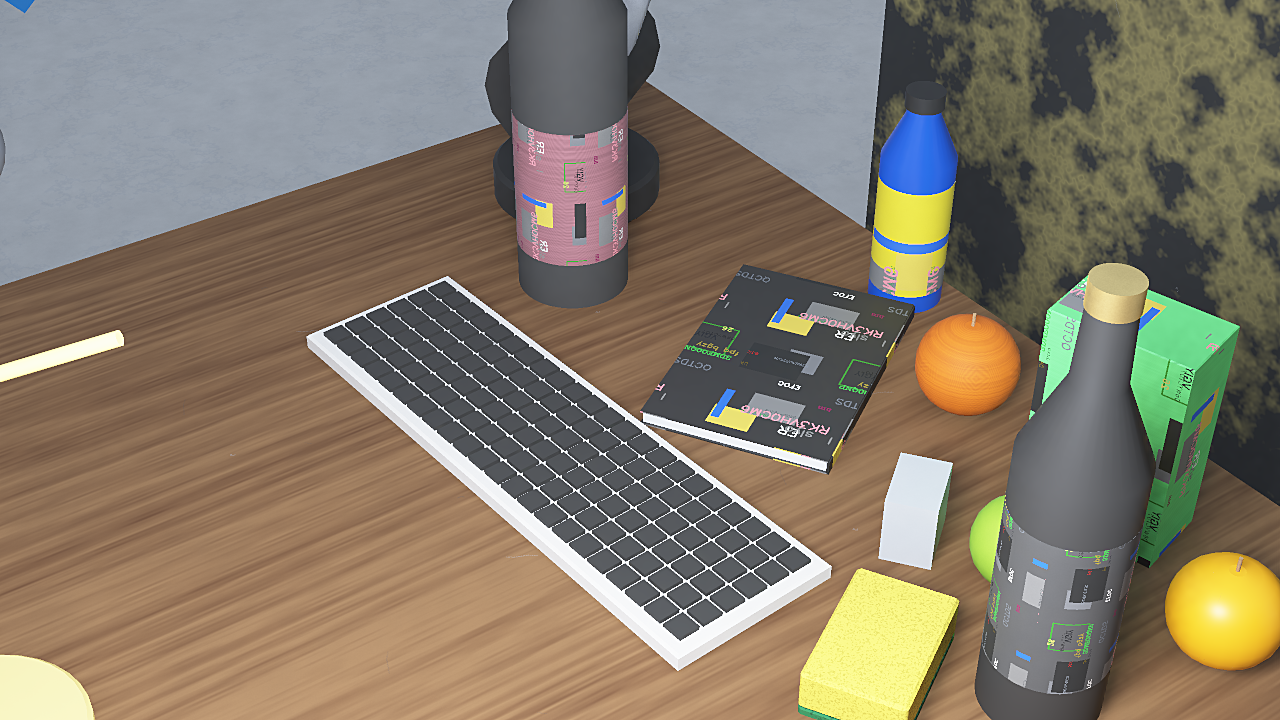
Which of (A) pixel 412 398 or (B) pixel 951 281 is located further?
(B) pixel 951 281

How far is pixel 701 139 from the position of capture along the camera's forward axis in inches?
63.83

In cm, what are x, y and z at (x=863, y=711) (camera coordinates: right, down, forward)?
(13.0, 20.5, 103.8)

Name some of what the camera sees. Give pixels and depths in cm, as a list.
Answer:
- block (915, 511): 114.1 cm
- keyboard (572, 470): 121.9 cm

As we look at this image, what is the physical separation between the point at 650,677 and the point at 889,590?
15.7 cm

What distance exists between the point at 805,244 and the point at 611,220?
19.3 centimetres

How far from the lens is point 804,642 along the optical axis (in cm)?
111.2

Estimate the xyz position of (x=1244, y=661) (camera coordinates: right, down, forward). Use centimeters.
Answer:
(36.1, 18.0, 106.4)

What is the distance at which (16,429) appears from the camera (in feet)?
4.201

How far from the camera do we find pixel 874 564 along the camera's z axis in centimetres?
116.9

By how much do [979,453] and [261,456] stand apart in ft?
1.662

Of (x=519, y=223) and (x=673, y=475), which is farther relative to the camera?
(x=519, y=223)

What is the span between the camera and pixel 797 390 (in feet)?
4.269

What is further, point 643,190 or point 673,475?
point 643,190

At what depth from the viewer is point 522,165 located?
134.8 centimetres

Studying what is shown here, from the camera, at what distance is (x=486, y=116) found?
3.384 m

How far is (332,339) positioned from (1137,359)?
0.591 metres

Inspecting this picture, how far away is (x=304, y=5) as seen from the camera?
12.373 feet
